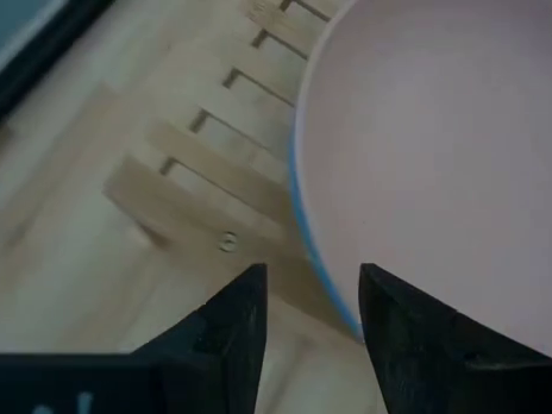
For the fingers to line up with the pink plate located at (478,144), the hand should shift 8.1 cm to the right.
To be level with the pink plate located at (478,144), the gripper must still advance 8.6 cm.
Aiming the end effector at the pink plate located at (478,144) requires, in the camera image, a move up.
